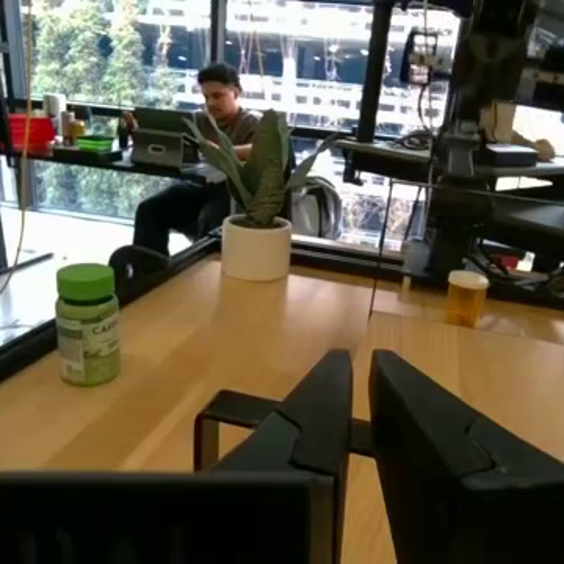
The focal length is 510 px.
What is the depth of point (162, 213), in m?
2.408
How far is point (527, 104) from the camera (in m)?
0.558
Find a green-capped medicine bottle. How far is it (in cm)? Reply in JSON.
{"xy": [85, 281], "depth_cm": 40.6}
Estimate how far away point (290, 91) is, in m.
2.911
